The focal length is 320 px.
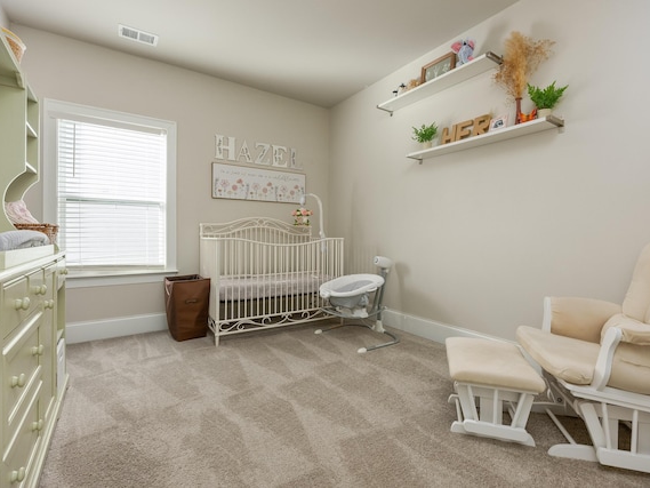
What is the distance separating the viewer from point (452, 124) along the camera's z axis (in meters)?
2.61

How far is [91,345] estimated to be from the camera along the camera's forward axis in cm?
262

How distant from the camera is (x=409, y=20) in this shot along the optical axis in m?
2.36

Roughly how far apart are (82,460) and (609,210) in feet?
9.30

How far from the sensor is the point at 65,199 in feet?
8.77

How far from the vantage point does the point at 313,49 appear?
9.07 ft

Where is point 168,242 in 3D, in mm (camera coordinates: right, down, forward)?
(-1473, -12, 3064)

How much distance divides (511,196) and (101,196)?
3285 millimetres

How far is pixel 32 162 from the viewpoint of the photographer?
176 cm

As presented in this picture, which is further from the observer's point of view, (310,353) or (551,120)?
(310,353)

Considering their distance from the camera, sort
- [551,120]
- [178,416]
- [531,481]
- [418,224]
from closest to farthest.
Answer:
[531,481]
[178,416]
[551,120]
[418,224]

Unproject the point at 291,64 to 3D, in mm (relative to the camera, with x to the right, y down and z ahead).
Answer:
(-307, -1679, 3014)

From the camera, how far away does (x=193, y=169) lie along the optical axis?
125 inches

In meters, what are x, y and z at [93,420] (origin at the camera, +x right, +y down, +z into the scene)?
(-1.12, 0.85, 1.58)

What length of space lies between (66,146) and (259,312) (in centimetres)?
209

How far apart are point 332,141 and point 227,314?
94.5 inches

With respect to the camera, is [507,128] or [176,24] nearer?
[507,128]

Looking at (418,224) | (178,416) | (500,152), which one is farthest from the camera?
(418,224)

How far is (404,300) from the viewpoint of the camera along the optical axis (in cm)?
305

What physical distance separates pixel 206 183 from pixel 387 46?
82.2 inches

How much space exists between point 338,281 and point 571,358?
1809 millimetres

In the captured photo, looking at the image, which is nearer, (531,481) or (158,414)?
(531,481)

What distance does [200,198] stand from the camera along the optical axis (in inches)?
127
